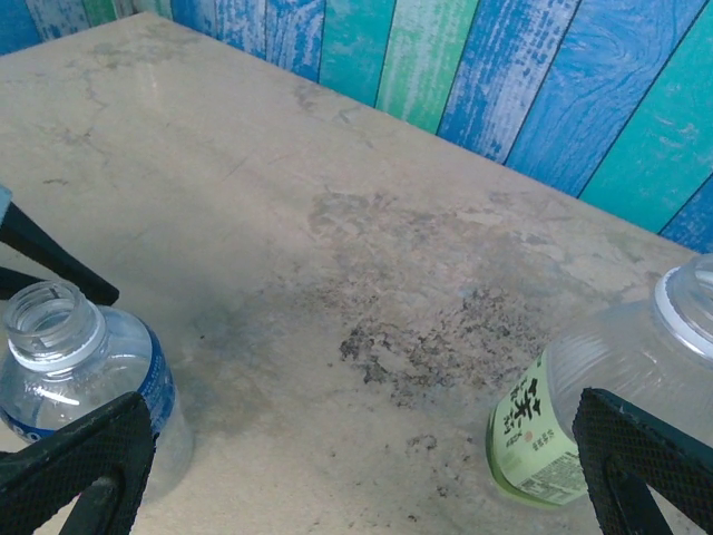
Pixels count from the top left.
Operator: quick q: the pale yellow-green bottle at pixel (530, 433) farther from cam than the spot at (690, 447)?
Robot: yes
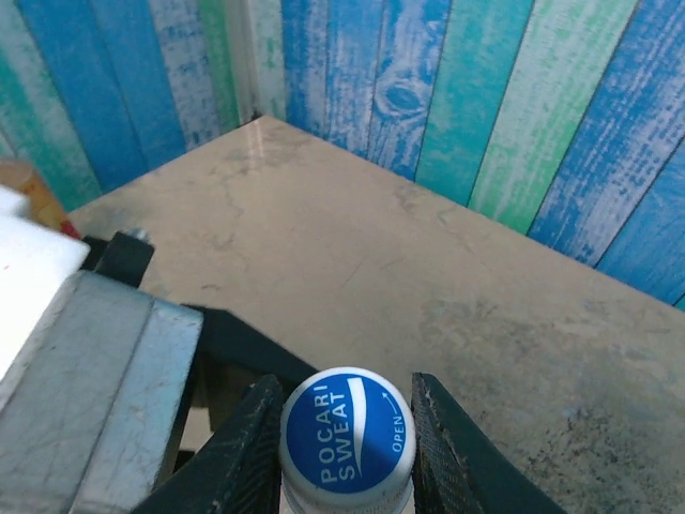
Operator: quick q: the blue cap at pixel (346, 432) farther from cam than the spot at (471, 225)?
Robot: no
